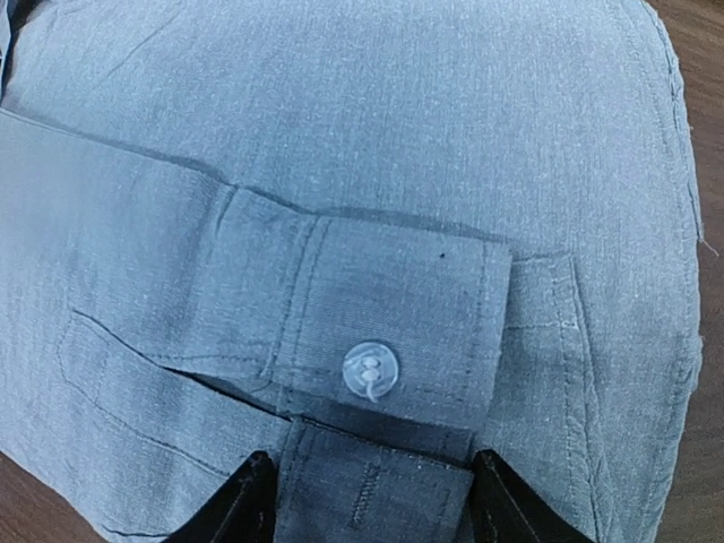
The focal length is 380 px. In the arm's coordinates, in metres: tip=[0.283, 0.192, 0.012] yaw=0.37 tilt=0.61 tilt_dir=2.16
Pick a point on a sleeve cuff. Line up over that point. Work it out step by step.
Sleeve cuff: pixel (431, 283)
Where the gripper would land: (373, 474)
Gap right in the image: about 0.015 m
Gap up in the image: about 0.050 m
Image right, in the arm's axes = (cos(yaw), sin(yaw)) = (cos(0.37), sin(0.37)) = (0.932, 0.362)
Image up, in the arm's axes = (-sin(yaw), cos(yaw)) = (-0.362, 0.932)
Move = gap right * image right + gap up * image up = 0.015 * (0.932, 0.362) + 0.050 * (-0.362, 0.932) = (-0.004, 0.052) m
Goal = tip + move = (0.283, 0.192) + (-0.004, 0.052) = (0.279, 0.244) m
Length of the move = sqrt((-0.004)^2 + 0.052^2) = 0.052 m
Lined up before the move (within 0.02 m)? 0.052 >= 0.02, so no
